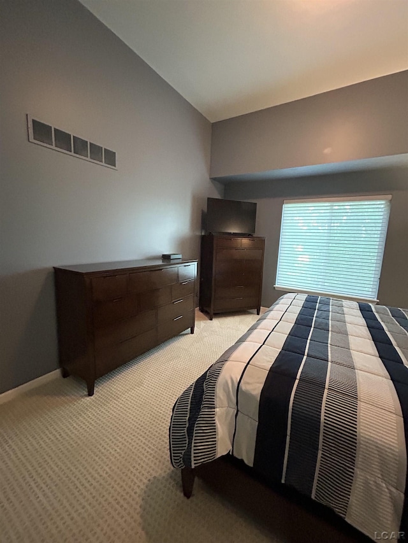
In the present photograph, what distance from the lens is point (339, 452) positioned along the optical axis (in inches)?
29.0

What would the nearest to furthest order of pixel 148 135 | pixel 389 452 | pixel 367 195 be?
pixel 389 452 → pixel 148 135 → pixel 367 195

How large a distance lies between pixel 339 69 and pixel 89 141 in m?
2.67

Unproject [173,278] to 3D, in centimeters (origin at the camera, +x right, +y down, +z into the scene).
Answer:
(-33, 8, 238)

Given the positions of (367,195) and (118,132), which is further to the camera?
(367,195)

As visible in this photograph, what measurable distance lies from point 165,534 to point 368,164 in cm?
378

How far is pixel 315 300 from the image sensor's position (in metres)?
2.13

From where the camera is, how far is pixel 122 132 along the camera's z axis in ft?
7.32

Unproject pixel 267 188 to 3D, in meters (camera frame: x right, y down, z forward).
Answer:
(1.07, -1.40, 3.70)

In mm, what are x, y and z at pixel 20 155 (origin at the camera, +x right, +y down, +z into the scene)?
(-1302, -822, 1547)

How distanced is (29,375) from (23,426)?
0.42m

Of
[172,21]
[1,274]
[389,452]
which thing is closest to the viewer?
[389,452]

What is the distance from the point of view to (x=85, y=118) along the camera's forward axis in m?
1.91

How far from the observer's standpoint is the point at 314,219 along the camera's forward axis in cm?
342

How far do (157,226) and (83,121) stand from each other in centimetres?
124

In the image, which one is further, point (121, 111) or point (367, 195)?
point (367, 195)

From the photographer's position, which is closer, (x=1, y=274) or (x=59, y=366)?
(x=1, y=274)

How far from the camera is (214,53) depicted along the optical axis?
2.20 m

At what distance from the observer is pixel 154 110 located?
2543mm

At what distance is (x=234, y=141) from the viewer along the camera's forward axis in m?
3.35

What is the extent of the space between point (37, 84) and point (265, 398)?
2489 millimetres

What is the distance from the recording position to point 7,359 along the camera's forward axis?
162 centimetres

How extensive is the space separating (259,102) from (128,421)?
3.82m
